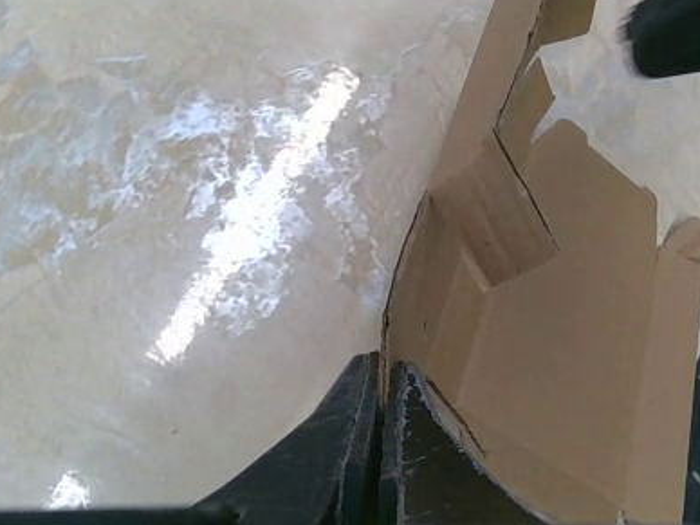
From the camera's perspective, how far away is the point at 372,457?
0.094 meters

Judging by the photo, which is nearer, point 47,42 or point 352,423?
point 352,423

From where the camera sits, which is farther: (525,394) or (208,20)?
(208,20)

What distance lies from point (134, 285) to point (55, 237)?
0.113 ft

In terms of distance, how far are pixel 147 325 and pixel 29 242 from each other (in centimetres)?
5.3

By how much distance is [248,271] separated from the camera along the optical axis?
0.927 feet

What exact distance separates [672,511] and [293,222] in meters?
0.196

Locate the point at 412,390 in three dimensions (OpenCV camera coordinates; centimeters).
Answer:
(1.1, 2.2, 12.0)

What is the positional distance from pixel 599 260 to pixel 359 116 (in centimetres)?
12.1

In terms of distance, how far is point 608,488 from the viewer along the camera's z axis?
0.274 meters

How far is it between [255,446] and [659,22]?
0.221 metres

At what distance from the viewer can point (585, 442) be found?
0.276m

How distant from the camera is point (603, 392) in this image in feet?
0.927

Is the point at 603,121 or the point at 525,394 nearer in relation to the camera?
the point at 525,394

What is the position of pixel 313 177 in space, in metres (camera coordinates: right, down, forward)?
(-0.015, -0.035, 0.294)

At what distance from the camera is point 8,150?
11.02 inches

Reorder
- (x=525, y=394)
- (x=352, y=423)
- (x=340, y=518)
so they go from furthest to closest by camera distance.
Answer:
1. (x=525, y=394)
2. (x=352, y=423)
3. (x=340, y=518)

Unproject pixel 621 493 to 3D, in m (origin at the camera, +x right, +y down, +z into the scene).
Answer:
(0.110, 0.094, 0.275)

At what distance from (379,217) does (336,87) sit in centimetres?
6.0

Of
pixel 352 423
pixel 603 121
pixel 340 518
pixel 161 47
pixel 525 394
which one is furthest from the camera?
pixel 603 121

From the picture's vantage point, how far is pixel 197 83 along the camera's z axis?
11.61 inches

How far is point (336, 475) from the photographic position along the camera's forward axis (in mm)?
86

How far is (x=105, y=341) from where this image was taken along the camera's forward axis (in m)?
0.271
